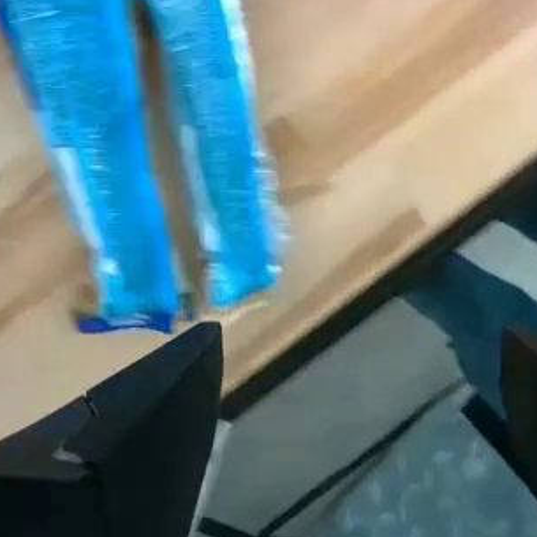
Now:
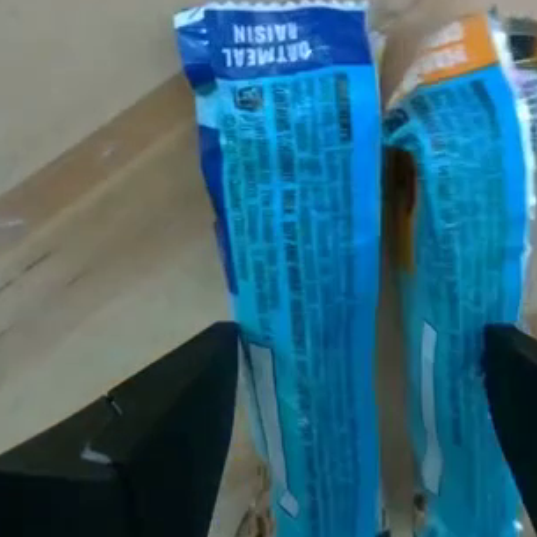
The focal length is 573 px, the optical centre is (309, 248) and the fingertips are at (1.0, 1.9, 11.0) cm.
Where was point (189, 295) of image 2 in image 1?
[3, 118]
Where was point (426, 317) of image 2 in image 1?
[180, 118]
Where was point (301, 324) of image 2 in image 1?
[89, 126]
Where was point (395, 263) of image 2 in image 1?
[154, 84]
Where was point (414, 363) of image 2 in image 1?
[181, 154]
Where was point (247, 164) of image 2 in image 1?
[29, 10]
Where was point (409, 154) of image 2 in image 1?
[144, 0]
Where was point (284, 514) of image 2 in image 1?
[105, 277]
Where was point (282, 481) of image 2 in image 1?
[99, 249]
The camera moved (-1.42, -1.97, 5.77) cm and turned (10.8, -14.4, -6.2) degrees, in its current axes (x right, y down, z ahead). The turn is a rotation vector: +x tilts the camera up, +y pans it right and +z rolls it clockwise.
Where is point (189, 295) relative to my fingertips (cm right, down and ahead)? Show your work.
In image 1: (3, 118)
Lens distortion: small
Without the rotation = (3, 118) rotated by (-10.8, 14.4, 6.2) degrees = (183, 214)
Disparity in y = 214 - 295 = -81 px
Pixels from centre = 214 - 248 = -34 px
Depth = (focal length * move down - pixels from centre * move ahead) / disparity = (573 * (-1.97) - (-34) * 5.77) / (-81) = (-1128.81 - (-196.18)) / (-81) = -932.63 / (-81) = 11.5 cm
Right of the camera = (x - centre x) * depth / focal length = (189 - 309) * 11.5 / 573 = -2.4 cm
Down from the camera = (y - centre y) * depth / focal length = (295 - 248) * 11.5 / 573 = 0.9 cm
From the fingertips = (right, down, depth) - fingertips = (-2.4, 0.9, 11.5) - (1.0, 1.9, 11.0) = (-3.4, -1.0, 0.5) cm
If I closed now, would that point be between the fingertips? maybe
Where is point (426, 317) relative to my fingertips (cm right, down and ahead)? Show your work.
In image 1: (180, 118)
Lens distortion: small
Without the rotation = (180, 118) rotated by (-10.8, 14.4, 6.2) degrees = (336, 225)
Disparity in y = 225 - 317 = -92 px
Pixels from centre = 225 - 248 = -23 px
Depth = (focal length * move down - pixels from centre * move ahead) / disparity = (573 * (-1.97) - (-23) * 5.77) / (-92) = (-1128.81 - (-132.71)) / (-92) = -996.1 / (-92) = 10.8 cm
Right of the camera = (x - centre x) * depth / focal length = (426 - 309) * 10.8 / 573 = 2.2 cm
Down from the camera = (y - centre y) * depth / focal length = (317 - 248) * 10.8 / 573 = 1.3 cm
From the fingertips = (right, down, depth) - fingertips = (2.2, 1.3, 10.8) - (1.0, 1.9, 11.0) = (1.2, -0.6, -0.2) cm
If I closed now, would that point be between the fingertips? yes
